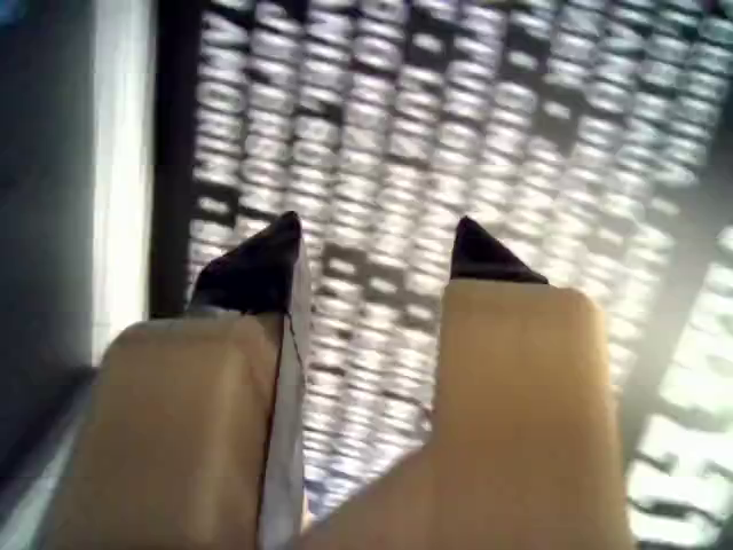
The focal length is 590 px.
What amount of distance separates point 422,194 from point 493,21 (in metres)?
0.166

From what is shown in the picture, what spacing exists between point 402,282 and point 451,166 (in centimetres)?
12.6

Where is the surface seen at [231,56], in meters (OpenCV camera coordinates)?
(-0.128, -0.218, 0.526)

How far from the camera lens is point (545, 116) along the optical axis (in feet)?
1.787

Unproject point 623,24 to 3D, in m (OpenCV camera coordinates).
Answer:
(0.225, -0.245, 0.518)

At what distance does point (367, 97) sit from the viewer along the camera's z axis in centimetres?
53.9

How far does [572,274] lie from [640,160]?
12.7 centimetres

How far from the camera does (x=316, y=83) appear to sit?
1.754ft

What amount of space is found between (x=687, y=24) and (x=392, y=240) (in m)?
0.332

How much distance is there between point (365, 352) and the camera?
63.4 cm

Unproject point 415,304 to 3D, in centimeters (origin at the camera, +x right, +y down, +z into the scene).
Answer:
(4.4, 0.7, 61.2)

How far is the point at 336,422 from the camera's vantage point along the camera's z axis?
668 millimetres

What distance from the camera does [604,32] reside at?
1.705 feet

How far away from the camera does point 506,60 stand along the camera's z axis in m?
0.527

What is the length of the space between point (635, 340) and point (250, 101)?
0.467 metres

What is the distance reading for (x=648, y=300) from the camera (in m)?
0.611

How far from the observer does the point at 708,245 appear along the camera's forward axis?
0.593 metres

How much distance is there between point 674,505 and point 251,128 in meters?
0.660
